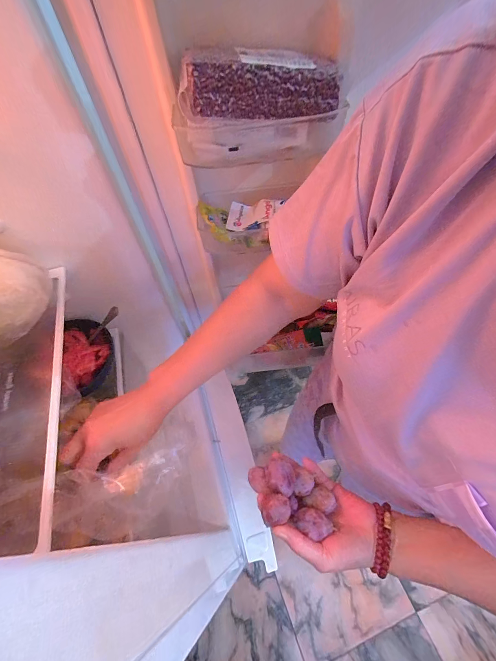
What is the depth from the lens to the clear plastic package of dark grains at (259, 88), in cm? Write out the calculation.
Edge pixels: (180, 81), (340, 88)
Real size across the line of sight ≈ 15.5 cm
Size in the image = sqrt((340 - 180)^2 + (88 - 81)^2) = 160 px
Focal length ≈ 290 px
Distance from the camera = focal length * real size / size in the image = 290 * 15.5 / 160 = 28.1 cm
